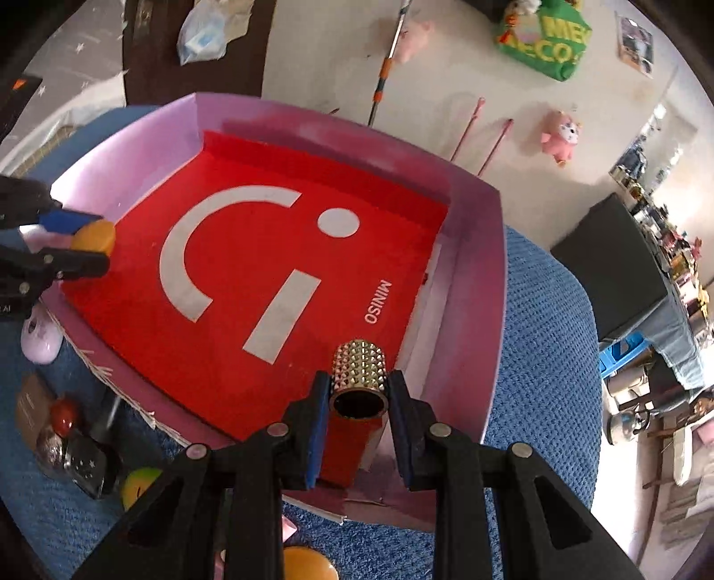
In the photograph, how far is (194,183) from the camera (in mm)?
201

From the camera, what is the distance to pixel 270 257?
18.1 centimetres

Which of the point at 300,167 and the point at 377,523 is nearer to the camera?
the point at 377,523

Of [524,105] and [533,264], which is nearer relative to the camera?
[533,264]

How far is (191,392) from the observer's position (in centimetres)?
12.5

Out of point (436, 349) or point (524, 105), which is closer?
point (436, 349)

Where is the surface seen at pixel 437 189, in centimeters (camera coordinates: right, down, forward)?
(6.4, -9.7, 19.8)

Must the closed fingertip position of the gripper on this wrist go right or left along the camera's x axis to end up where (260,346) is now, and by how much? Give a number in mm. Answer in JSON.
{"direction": "left", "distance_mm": 57}

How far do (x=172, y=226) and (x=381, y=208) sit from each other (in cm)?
17.4

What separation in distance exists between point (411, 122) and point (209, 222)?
120.3 centimetres

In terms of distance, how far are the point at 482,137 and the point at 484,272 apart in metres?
1.179

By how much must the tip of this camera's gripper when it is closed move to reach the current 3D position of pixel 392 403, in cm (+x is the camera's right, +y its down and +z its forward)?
(1.2, -0.1, -2.8)

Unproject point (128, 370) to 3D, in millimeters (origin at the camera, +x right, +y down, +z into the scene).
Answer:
(-138, 36, 119)

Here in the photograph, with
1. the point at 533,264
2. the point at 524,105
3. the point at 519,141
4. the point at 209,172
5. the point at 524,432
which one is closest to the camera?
the point at 524,432

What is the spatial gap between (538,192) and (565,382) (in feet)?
4.077

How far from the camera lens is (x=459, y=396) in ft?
0.378

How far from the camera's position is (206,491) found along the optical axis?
0.163ft

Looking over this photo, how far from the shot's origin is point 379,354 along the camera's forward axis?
0.411 feet

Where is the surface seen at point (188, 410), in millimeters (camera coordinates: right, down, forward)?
(-91, 54, 120)

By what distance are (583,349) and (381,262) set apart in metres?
0.241

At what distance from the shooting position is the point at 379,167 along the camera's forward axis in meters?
0.200

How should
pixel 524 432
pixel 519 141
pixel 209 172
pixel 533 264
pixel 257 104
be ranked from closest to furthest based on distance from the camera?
pixel 524 432 < pixel 257 104 < pixel 209 172 < pixel 533 264 < pixel 519 141

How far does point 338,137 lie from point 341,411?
0.200 meters

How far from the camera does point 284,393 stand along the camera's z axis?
0.458 ft

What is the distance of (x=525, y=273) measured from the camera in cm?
24.7

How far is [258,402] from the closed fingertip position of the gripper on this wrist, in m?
0.056

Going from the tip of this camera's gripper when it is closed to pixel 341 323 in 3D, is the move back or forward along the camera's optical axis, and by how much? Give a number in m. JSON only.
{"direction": "forward", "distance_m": 0.038}
